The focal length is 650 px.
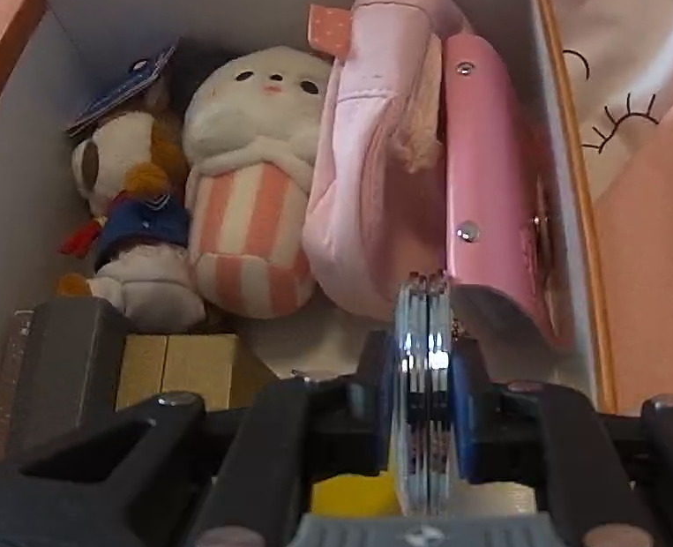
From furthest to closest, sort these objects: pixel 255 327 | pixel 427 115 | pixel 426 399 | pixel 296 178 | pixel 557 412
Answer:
pixel 255 327, pixel 296 178, pixel 427 115, pixel 426 399, pixel 557 412

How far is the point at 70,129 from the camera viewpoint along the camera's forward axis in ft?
0.929

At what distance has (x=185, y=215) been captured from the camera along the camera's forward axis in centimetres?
26.4

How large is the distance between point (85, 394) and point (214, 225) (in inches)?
2.99

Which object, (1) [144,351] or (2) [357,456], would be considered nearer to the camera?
(2) [357,456]

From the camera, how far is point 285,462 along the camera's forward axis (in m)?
0.077

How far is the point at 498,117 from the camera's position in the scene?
218 mm

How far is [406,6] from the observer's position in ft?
0.737

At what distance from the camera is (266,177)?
24.0 centimetres

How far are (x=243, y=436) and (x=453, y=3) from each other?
206 millimetres

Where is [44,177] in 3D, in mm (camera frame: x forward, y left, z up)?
(268, 129, 38)

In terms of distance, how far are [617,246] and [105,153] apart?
21.3cm

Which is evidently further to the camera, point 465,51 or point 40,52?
point 40,52

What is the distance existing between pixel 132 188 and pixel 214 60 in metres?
0.071

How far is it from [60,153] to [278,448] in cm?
24.4

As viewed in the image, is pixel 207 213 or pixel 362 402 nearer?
pixel 362 402

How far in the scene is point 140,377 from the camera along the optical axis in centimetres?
21.8

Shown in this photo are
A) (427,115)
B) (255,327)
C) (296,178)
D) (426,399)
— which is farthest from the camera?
(255,327)

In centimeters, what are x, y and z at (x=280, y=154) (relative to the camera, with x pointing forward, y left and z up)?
(24.2, 2.1, 4.3)

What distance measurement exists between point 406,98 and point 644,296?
11.6 centimetres

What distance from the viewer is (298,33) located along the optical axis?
265mm

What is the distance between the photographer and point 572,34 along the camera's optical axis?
28.6 cm

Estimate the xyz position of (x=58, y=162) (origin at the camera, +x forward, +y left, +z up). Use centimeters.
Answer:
(27.8, 12.7, 4.6)
